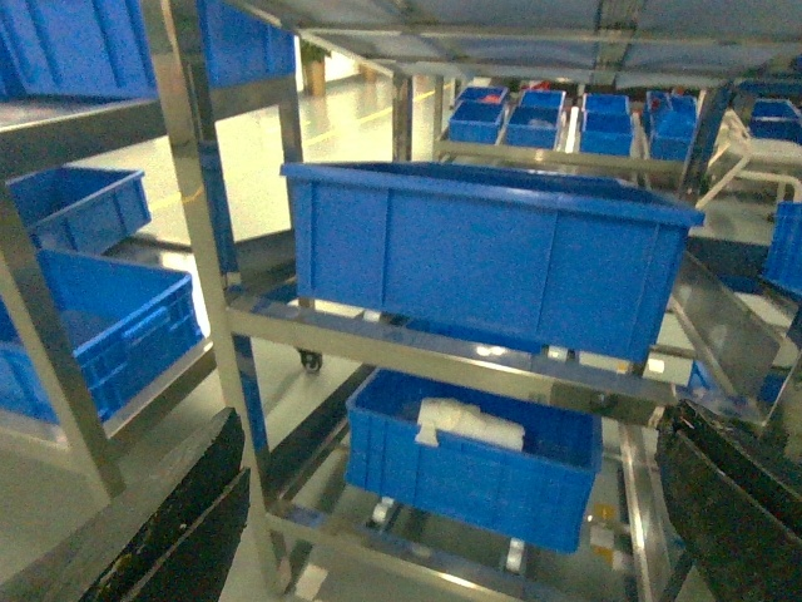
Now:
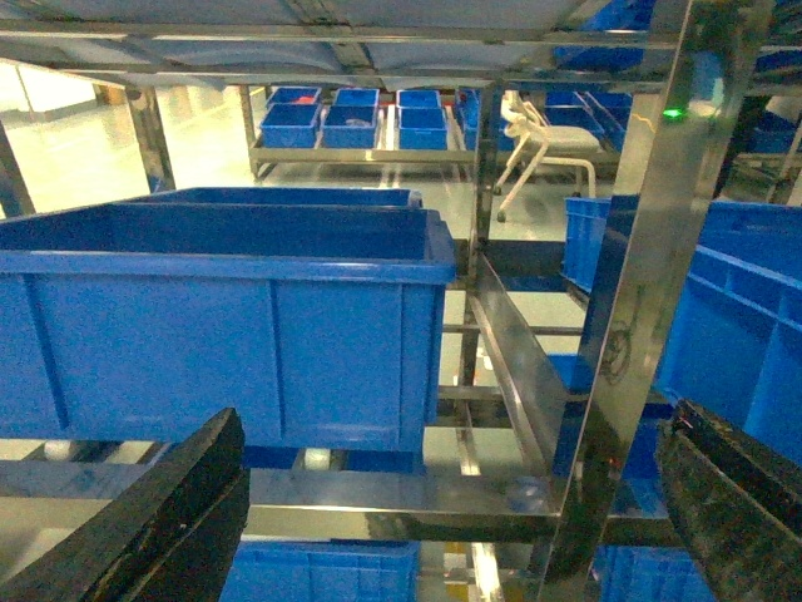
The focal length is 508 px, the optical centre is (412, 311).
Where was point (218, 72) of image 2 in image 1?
[484, 64]
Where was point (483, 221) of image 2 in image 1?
hidden
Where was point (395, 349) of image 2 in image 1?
[641, 275]
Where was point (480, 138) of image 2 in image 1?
[697, 136]
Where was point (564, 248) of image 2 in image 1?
[767, 251]
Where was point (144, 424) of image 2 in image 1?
[436, 308]
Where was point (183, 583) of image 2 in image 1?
on the gripper
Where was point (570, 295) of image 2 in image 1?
[766, 298]
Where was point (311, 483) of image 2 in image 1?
[556, 367]
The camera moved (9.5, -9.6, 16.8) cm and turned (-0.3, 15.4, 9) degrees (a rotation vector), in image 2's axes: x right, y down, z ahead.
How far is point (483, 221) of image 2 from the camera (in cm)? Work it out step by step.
Match in image 1: hidden, so can't triangulate
Depth ~ 103.5 cm
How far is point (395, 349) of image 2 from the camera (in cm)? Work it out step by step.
Match in image 1: (641, 275)
Lens distortion: small
Corrected for the turn = (641, 275) rotated by (0.3, -15.4, -9) degrees = (484, 253)
Parallax in y = 253 - 349 = -96 px
Pixels from centre = 253 - 311 = -58 px
Depth = (focal length * move down - pixels from centre * move ahead) / parallax = (508 * (-9.6) - (-58) * 16.8) / (-96) = (-4876.8 - (-974.4)) / (-96) = -3902.4 / (-96) = 40.6 cm
